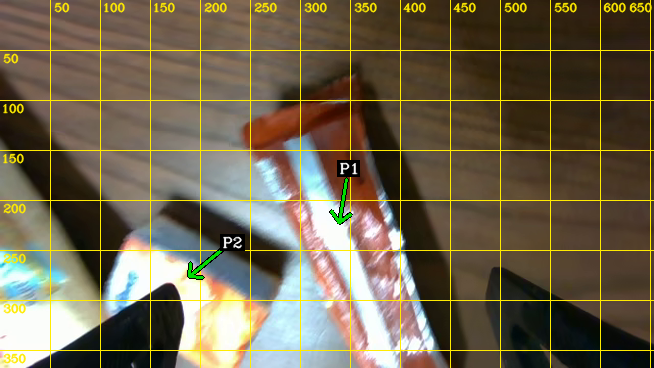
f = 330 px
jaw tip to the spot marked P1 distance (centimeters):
4
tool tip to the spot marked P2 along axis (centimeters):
5
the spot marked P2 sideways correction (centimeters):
6 to the left
